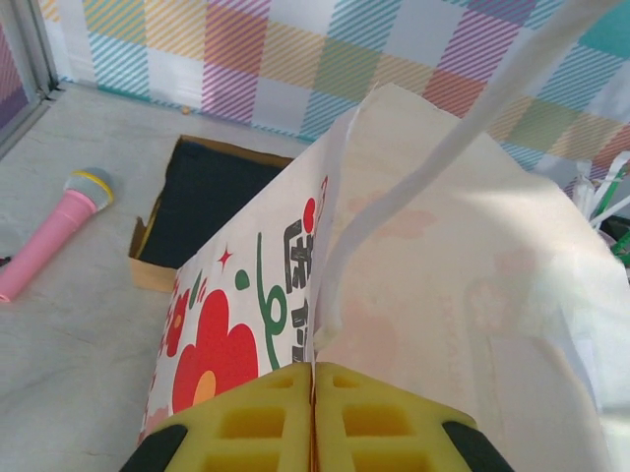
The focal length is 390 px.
Of the pink toy microphone at [55, 232] and pixel [497, 251], which has the smaller depth?
pixel [497, 251]

Can you see whether pixel [441, 218] or pixel [71, 147] is farther from the camera?
pixel [71, 147]

Tell me the depth offset from pixel [53, 395] to pixel [101, 243]. [inches]
4.2 inches

Depth reading at pixel [51, 292] in inches?
15.7 inches

Give me the depth of pixel [433, 429]. [inches]
2.4 inches

Using depth, how far is the pink toy microphone at [55, 232] from pixel [441, 218] in inches?
16.1 inches

